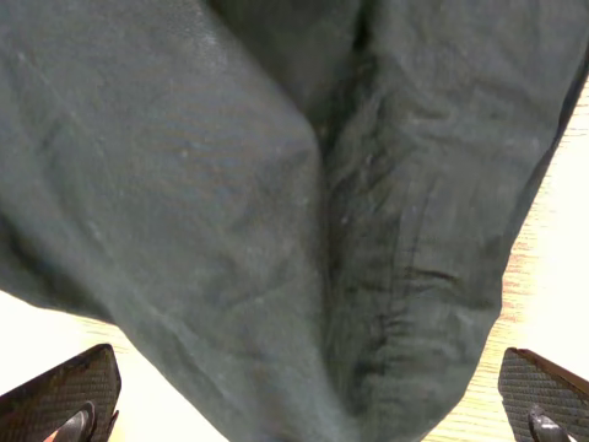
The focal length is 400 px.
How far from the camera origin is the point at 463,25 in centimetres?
15.5

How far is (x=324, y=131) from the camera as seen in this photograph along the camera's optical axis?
18.3cm

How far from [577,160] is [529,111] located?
0.031 metres

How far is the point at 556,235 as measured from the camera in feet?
0.599

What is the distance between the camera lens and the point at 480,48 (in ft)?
0.510

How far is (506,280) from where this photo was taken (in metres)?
0.202

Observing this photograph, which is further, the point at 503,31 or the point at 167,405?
the point at 167,405

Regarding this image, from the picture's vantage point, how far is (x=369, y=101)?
0.175m

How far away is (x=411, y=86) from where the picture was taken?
168mm

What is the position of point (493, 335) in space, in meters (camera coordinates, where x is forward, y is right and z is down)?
(0.220, 0.114, 0.066)

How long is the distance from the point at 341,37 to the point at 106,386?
0.501 feet

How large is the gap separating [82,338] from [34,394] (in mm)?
314

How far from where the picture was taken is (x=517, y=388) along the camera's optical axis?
0.282ft

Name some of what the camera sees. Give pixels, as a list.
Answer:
- black fabric [296,184]

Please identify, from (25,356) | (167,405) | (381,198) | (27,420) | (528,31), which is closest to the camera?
(27,420)

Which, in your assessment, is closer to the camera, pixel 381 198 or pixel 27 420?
pixel 27 420

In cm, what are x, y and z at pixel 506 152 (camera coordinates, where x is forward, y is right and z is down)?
(17.1, 9.4, -3.0)

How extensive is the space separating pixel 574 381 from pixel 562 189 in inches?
5.14
